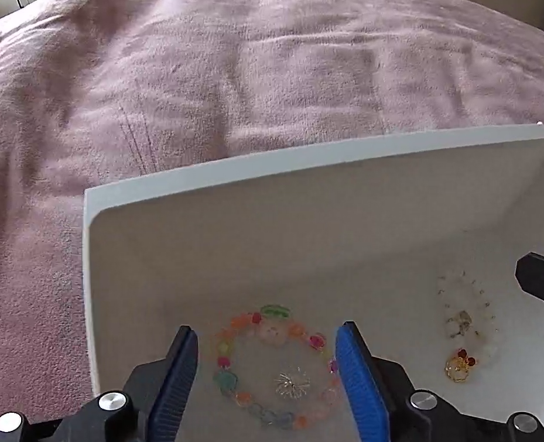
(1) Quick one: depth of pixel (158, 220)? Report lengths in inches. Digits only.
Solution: 6.1
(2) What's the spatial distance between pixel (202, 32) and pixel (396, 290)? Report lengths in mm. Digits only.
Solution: 382
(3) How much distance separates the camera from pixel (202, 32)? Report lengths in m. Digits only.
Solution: 0.412
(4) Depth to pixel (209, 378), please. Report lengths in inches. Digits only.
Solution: 7.7
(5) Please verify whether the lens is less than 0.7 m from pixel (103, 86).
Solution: yep
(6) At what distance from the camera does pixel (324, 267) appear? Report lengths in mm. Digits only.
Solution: 234
